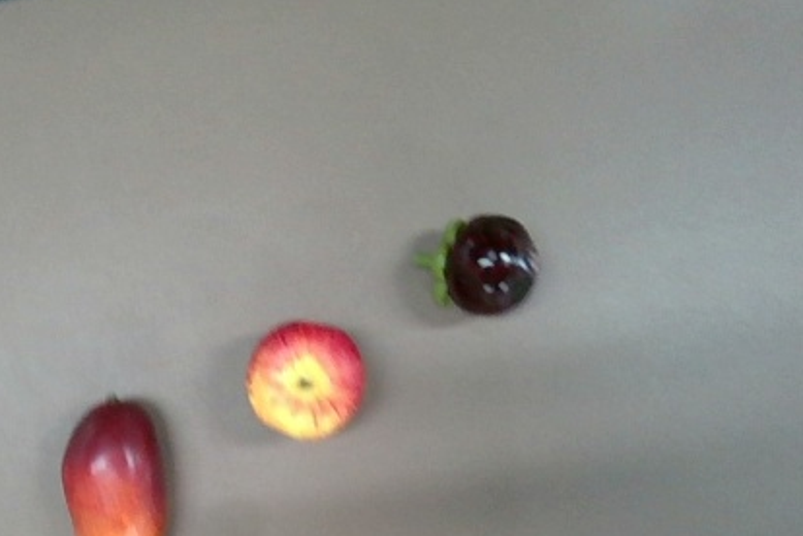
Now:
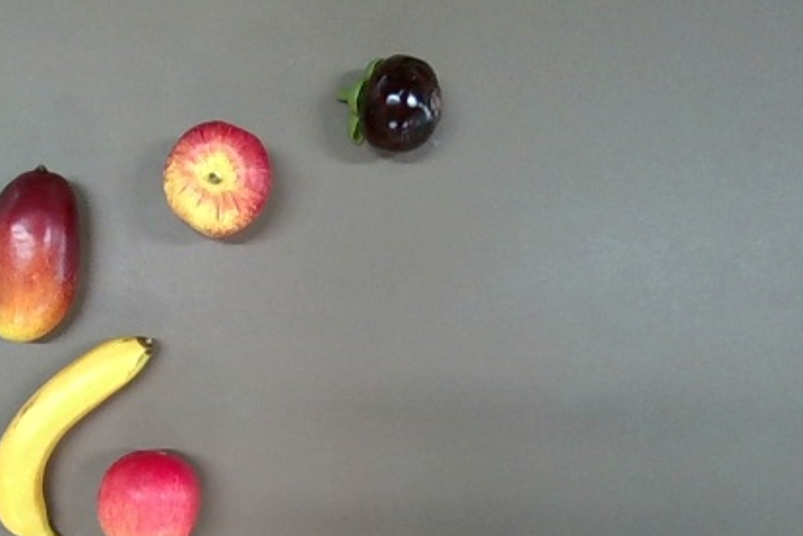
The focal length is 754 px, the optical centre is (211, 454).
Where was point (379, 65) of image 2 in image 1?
[462, 229]
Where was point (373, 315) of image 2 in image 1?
[495, 484]
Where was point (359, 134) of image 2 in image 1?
[449, 300]
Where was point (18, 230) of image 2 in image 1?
[99, 470]
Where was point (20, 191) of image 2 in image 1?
[94, 427]
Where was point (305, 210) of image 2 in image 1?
[400, 386]
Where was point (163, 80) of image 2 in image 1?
[224, 279]
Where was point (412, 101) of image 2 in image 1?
[506, 262]
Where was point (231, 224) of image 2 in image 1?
[331, 427]
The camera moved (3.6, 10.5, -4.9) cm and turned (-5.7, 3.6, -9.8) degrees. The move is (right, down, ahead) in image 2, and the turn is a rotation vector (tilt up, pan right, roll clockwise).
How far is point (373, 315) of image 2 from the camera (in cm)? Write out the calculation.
Match in image 1: (495, 484)
Lens distortion: small
With the camera's turn undone = (495, 484) rotated by (5.7, -3.6, 9.8) degrees = (439, 452)
Parallax in y = 452 - 315 = 137 px
Pixels from centre = 452 - 454 = -2 px
Depth = (focal length * move down - pixels from centre * move ahead) / parallax = (754 * 10.5 - (-2) * (-4.9)) / 137 = (7917 - 9.8) / 137 = 7907.2 / 137 = 57.7 cm
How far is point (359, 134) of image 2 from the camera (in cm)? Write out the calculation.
Match in image 1: (449, 300)
Lens distortion: small
With the camera's turn undone = (449, 300) rotated by (5.7, -3.6, 9.8) degrees = (432, 263)
Parallax in y = 263 - 134 = 129 px
Pixels from centre = 263 - 454 = -191 px
Depth = (focal length * move down - pixels from centre * move ahead) / parallax = (754 * 10.5 - (-191) * (-4.9)) / 129 = (7917 - 935.9) / 129 = 6981.1 / 129 = 54.1 cm
